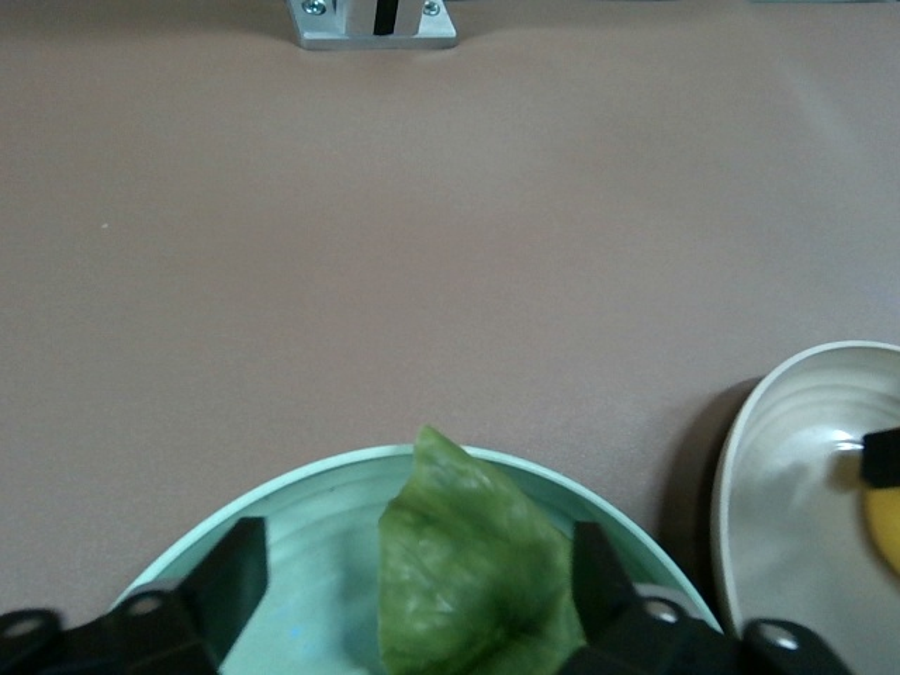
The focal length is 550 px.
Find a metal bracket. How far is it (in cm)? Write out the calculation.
Location: (329, 24)
Opposite edges: (296, 25), (453, 25)
Span in pixels = 453 − 296 = 157 px
Actual span ≈ 8.0 cm
Depth = focal length × actual span / span in pixels = 550 × 8.0 / 157 = 28.0 cm
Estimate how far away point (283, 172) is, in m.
0.229
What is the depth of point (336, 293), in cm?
21.2
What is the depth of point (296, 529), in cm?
16.0
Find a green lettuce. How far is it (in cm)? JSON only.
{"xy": [476, 563], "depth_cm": 15.2}
